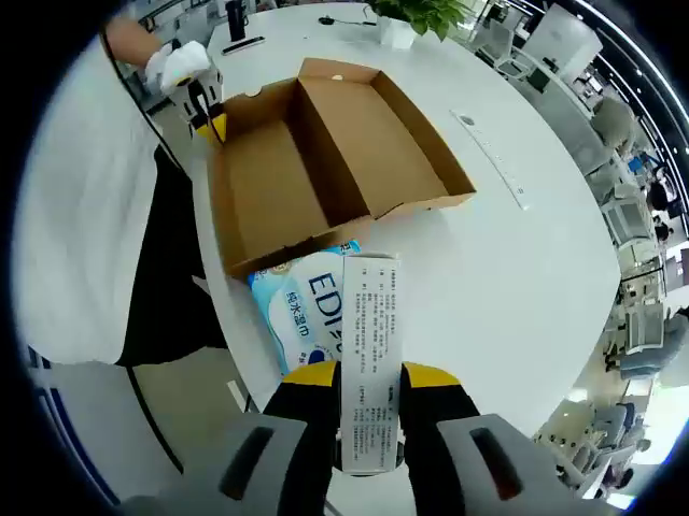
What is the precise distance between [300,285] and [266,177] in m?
0.233

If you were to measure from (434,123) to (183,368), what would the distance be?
57.82 inches

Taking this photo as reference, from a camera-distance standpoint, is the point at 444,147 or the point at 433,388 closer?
the point at 433,388

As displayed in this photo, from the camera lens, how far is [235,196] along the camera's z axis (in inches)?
11.66

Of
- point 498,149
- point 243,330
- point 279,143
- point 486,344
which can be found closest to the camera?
point 243,330

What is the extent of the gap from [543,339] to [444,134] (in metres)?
0.461

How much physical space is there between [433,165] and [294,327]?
11.53 inches

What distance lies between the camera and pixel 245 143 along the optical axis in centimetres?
32.2

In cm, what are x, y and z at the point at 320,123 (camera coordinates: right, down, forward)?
(-5.3, -18.6, 25.6)

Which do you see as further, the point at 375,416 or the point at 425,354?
the point at 425,354

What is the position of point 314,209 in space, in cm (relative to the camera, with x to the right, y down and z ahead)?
(-6.3, -7.7, 30.8)

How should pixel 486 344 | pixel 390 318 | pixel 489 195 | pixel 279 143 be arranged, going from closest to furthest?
pixel 390 318
pixel 486 344
pixel 279 143
pixel 489 195

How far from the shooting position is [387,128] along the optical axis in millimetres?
298

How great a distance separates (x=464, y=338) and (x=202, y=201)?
1.490ft

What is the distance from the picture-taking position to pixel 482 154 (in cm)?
40.4

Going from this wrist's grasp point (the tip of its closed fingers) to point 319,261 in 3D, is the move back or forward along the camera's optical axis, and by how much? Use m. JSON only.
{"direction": "forward", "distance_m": 0.041}

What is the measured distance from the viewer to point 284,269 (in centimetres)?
17.1

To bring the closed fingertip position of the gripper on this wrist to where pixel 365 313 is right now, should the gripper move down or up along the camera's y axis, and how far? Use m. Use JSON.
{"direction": "up", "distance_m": 0.032}

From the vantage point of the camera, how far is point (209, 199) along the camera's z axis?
0.293 m

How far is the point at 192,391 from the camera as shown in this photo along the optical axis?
32.19 inches

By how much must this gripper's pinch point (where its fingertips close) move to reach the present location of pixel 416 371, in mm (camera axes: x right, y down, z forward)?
(13, -8, -37)

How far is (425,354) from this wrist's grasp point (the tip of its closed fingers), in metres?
0.185

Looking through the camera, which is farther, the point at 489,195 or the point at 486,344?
the point at 489,195

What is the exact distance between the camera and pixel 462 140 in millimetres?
404

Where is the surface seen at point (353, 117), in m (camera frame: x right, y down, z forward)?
(-0.009, -0.207, 0.275)

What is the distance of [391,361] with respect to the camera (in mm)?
97

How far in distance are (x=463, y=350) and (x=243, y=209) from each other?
14.97 inches
